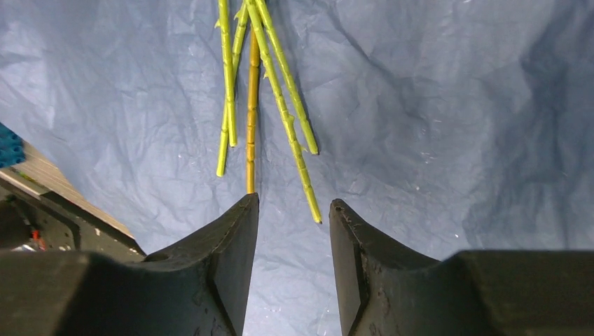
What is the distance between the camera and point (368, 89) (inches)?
6.2 inches
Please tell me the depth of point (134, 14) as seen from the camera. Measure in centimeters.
20.4 centimeters
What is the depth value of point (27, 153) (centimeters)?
34.8 centimeters
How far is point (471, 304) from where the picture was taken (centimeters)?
3.3 centimeters
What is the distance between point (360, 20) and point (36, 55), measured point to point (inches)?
10.3 inches
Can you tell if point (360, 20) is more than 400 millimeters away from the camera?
no
